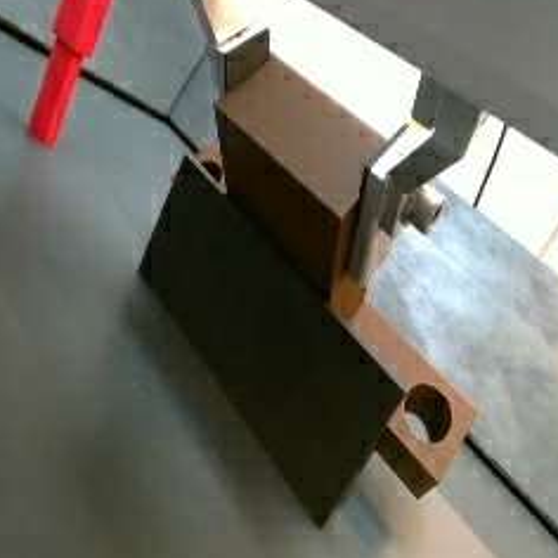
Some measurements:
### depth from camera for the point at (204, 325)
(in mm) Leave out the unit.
158

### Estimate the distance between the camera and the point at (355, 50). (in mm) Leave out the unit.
578

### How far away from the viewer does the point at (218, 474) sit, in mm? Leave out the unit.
118

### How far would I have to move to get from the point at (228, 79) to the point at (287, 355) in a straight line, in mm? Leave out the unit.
80

